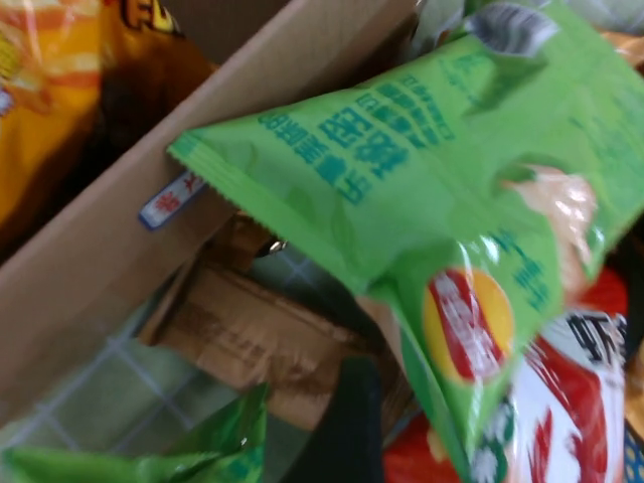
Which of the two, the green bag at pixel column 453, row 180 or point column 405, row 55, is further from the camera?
point column 405, row 55
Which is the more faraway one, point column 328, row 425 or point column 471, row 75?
point column 471, row 75
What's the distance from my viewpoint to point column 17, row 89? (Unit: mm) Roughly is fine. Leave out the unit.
209
